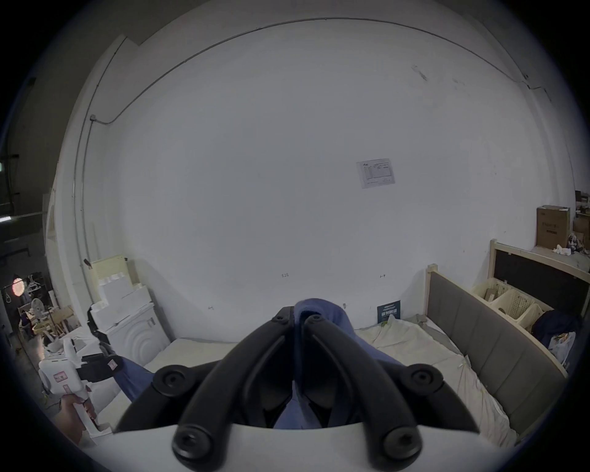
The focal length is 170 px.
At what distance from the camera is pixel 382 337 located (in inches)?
33.06

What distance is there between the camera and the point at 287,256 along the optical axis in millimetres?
1052

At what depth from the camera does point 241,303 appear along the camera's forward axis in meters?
1.128

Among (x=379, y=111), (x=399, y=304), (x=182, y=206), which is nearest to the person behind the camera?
(x=379, y=111)

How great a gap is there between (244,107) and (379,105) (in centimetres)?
91.3

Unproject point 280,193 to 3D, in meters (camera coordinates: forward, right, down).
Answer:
(1.008, -0.086, -0.254)

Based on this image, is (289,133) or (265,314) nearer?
(289,133)

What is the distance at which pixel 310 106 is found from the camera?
0.912 meters

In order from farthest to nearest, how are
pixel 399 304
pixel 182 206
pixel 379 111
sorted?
pixel 182 206, pixel 399 304, pixel 379 111

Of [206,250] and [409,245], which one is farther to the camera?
[206,250]

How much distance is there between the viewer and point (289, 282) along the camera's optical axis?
1071 millimetres

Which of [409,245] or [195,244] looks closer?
[409,245]

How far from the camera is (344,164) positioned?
0.946 meters

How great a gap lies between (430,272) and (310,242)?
81.1 cm

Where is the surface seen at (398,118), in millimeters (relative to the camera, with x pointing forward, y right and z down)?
(855, 688, -781)

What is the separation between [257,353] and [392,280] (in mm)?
1162

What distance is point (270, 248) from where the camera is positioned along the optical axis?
1.058m

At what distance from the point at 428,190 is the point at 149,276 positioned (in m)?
2.353

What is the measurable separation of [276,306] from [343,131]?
1.194 meters

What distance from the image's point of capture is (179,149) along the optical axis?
1.041 metres

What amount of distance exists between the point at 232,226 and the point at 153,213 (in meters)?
0.796

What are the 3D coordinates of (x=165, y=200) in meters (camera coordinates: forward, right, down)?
(1.109, -1.011, -0.277)

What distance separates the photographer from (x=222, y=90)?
3.087 feet
